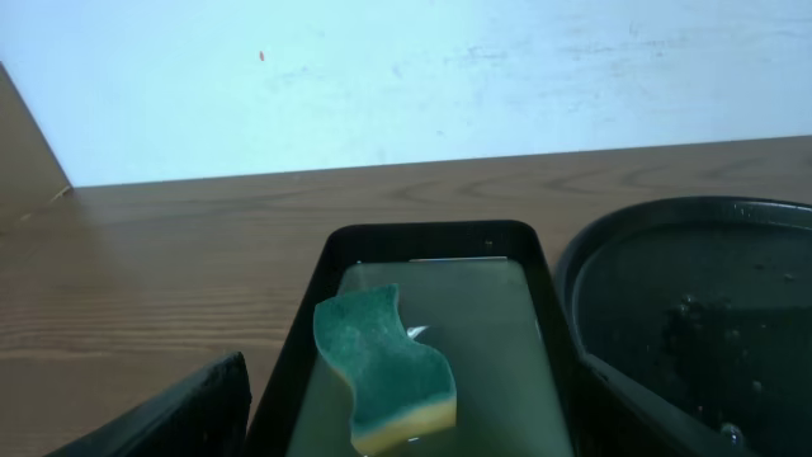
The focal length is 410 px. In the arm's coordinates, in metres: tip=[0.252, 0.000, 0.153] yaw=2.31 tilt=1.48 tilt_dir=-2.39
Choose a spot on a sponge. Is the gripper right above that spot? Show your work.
Sponge: at (387, 370)
Where the gripper would land: below the image
Gap right in the image: about -0.023 m
Gap up in the image: about 0.111 m
Image right, in the arm's axes = (cos(yaw), sin(yaw)) = (cos(2.31), sin(2.31)) = (-0.674, 0.739)
Image up, in the arm's axes = (-sin(yaw), cos(yaw)) = (-0.739, -0.674)
Move = gap right * image right + gap up * image up = -0.023 * (-0.674, 0.739) + 0.111 * (-0.739, -0.674) = (-0.067, -0.092) m
Goal = tip + move = (0.252, 0.000) + (-0.067, -0.092) = (0.185, -0.092) m
Distance to move = sqrt((-0.067)^2 + (-0.092)^2) = 0.114 m
Lined up (within 0.02 m)? 0.114 >= 0.02, so no
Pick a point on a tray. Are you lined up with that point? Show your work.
Tray: at (698, 319)
Where the gripper would land: below the image
Gap right in the image: about 0.208 m
Gap up in the image: about 0.166 m
Image right, in the arm's axes = (cos(yaw), sin(yaw)) = (cos(2.31), sin(2.31)) = (-0.674, 0.739)
Image up, in the arm's axes = (-sin(yaw), cos(yaw)) = (-0.739, -0.674)
Move = gap right * image right + gap up * image up = 0.208 * (-0.674, 0.739) + 0.166 * (-0.739, -0.674) = (-0.263, 0.042) m
Goal = tip + move = (0.252, 0.000) + (-0.263, 0.042) = (-0.011, 0.042) m
Distance to move = sqrt((-0.263)^2 + 0.042^2) = 0.266 m
Lined up (within 0.02 m)? 0.266 >= 0.02, so no
